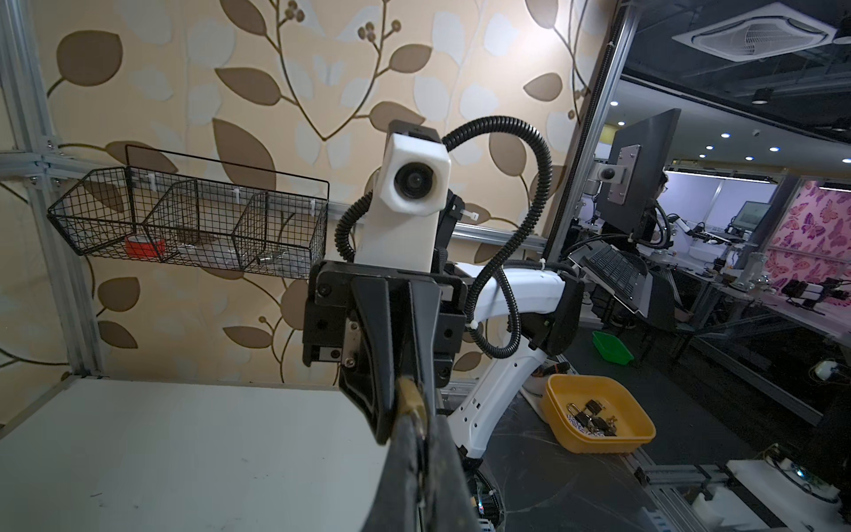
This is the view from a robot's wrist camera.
What would you say the width of the yellow bin is?
Approximately 9.9 in
How far is the yellow bin from me, looking through this camera?
Approximately 31.0 in
